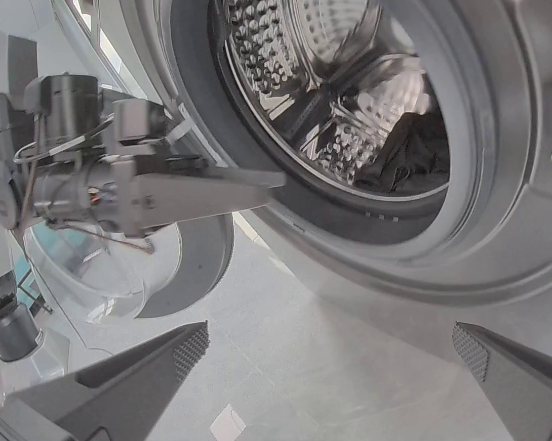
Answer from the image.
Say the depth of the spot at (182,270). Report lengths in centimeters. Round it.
around 47 cm
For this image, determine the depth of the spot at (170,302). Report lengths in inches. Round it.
around 20 in
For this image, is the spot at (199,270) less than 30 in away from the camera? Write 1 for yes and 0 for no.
1
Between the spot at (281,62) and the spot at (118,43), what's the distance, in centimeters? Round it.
around 30 cm
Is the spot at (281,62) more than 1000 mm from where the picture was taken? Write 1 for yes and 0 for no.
0
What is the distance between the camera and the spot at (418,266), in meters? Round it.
around 0.22 m
